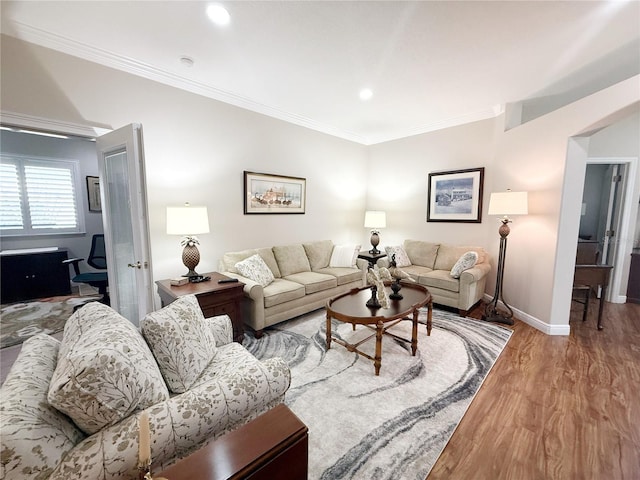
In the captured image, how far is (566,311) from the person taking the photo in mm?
3010

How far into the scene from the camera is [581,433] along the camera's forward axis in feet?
5.64

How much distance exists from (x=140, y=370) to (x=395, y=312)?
6.35 ft

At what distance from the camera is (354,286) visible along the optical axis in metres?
4.07

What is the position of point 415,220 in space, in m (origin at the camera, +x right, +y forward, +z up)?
(1.69, 4.75, 0.34)

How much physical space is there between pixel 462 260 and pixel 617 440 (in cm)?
208

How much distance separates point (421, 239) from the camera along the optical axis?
15.4 ft

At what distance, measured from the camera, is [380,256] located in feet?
14.6

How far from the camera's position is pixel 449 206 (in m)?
4.32

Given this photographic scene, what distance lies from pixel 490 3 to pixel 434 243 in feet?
10.2

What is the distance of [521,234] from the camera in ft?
11.3

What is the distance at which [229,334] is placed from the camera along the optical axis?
6.52ft

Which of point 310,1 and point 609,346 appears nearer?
point 310,1

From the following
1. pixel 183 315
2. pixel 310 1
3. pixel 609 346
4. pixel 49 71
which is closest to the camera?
pixel 183 315

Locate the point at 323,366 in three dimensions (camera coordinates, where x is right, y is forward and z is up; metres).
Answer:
(0.03, 2.41, -1.13)

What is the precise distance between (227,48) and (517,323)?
4398 millimetres

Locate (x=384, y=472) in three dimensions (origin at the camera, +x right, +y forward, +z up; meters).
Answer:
(0.35, 1.47, -1.27)

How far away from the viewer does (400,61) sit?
101 inches

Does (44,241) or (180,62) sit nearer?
(180,62)

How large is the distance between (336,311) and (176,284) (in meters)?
1.59

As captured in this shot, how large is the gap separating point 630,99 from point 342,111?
2.86 m

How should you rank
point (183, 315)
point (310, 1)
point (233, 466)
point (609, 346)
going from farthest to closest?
point (609, 346) → point (310, 1) → point (183, 315) → point (233, 466)

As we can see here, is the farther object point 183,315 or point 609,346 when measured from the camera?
point 609,346
